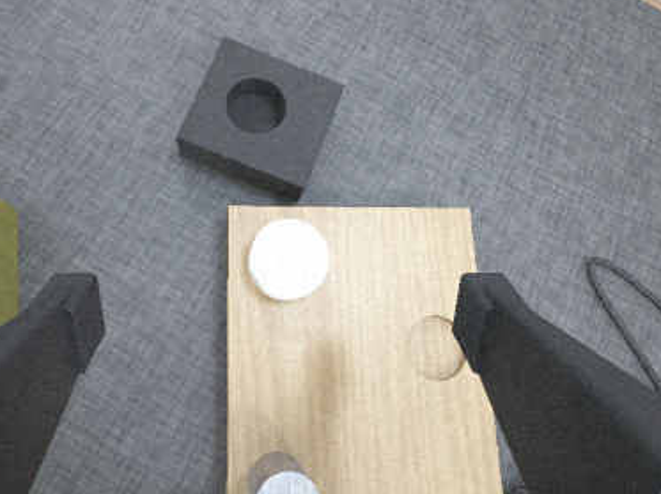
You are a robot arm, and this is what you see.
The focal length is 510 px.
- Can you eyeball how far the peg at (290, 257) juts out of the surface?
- 14mm
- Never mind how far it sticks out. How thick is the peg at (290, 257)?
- 32mm
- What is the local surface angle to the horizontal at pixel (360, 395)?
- 0 deg
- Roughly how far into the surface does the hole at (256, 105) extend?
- 15mm
